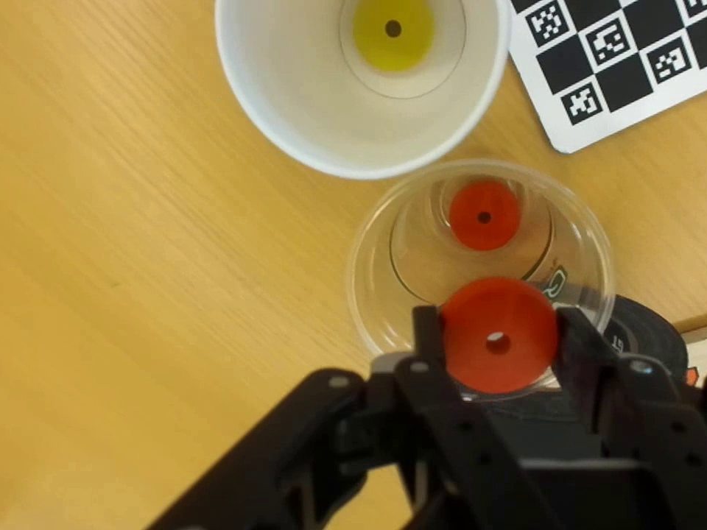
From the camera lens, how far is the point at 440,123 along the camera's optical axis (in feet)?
0.642

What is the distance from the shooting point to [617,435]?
0.112 metres

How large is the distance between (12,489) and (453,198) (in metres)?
0.447

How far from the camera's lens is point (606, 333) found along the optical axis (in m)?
0.259

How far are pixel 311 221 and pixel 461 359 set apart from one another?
0.167 meters

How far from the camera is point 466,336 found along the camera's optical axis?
0.542 ft

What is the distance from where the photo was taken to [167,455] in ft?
1.378

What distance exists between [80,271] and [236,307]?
0.105 metres

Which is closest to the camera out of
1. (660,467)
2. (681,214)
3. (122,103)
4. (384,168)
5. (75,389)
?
(660,467)

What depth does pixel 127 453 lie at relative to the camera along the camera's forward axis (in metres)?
0.429

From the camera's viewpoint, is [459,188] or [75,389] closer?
[459,188]

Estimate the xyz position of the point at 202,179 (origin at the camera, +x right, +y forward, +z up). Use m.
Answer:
(-0.086, 0.319, 0.049)

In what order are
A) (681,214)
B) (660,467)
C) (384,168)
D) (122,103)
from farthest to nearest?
(122,103) > (681,214) > (384,168) > (660,467)

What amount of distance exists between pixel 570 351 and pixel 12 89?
12.97 inches

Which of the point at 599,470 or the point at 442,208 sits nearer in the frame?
the point at 599,470

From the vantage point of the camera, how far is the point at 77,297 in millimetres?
375

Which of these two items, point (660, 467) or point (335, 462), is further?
point (335, 462)

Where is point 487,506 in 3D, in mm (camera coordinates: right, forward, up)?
(19, 74, -34)

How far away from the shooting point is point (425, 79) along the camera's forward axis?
258mm

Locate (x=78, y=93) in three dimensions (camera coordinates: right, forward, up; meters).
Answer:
(-0.151, 0.314, 0.095)

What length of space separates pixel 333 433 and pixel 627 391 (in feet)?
0.204

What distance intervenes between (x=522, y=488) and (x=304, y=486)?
40 millimetres

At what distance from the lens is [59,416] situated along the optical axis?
427mm
